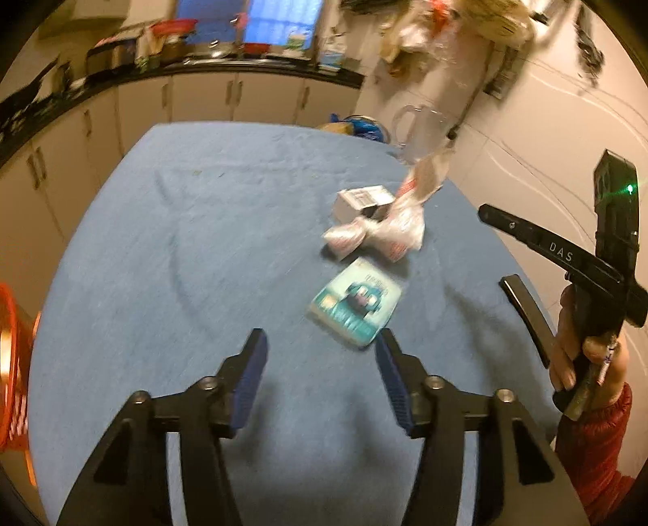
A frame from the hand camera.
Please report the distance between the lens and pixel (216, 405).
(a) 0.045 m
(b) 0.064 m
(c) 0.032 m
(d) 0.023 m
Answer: (b) 0.064 m
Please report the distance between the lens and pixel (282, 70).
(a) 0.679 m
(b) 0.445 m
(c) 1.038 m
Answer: (c) 1.038 m
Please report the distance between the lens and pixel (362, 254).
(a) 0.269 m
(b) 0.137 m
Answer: (a) 0.269 m
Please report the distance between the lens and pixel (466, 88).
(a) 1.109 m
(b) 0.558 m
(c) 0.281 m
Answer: (b) 0.558 m
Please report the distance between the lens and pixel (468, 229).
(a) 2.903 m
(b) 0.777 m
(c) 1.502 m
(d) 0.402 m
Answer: (d) 0.402 m
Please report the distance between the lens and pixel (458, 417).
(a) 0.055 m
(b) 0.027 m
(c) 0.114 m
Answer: (a) 0.055 m
